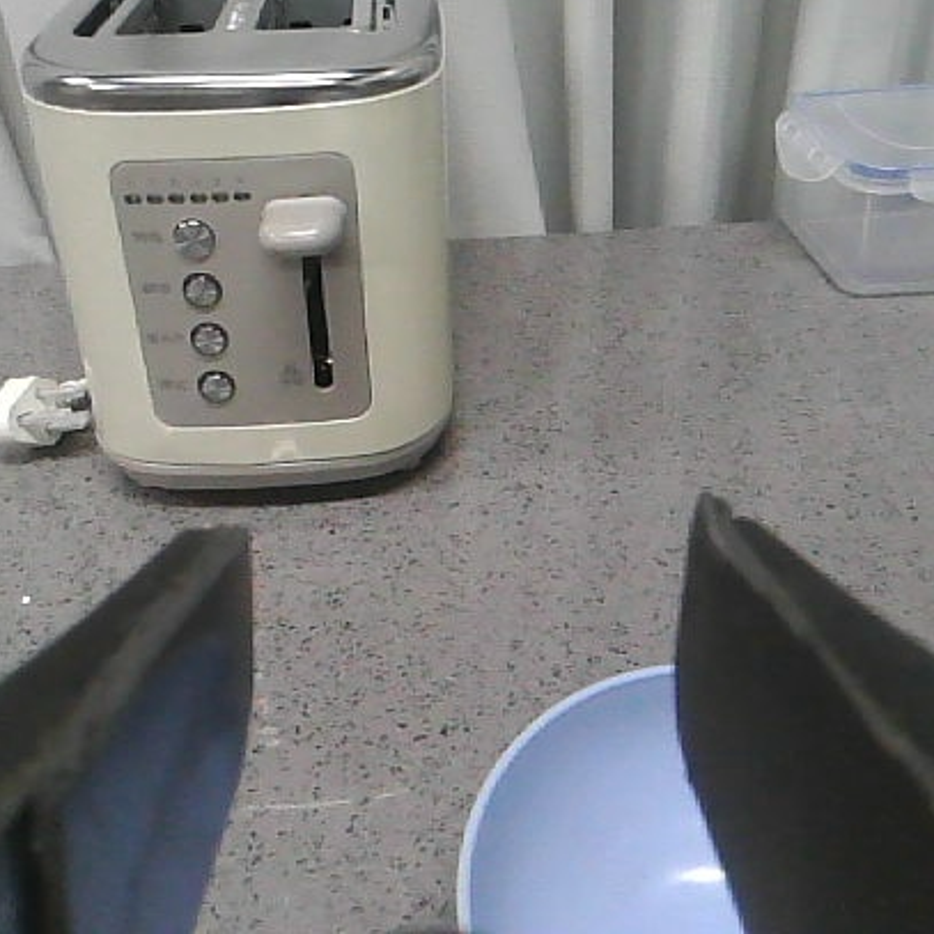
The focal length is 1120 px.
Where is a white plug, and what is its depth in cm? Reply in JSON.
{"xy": [28, 411], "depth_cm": 48.6}
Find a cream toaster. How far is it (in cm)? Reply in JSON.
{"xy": [237, 102], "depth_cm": 37.3}
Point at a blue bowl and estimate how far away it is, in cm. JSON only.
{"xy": [584, 836], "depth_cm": 29.9}
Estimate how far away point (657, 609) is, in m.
0.406
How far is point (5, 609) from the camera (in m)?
0.417
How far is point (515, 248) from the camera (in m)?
0.671
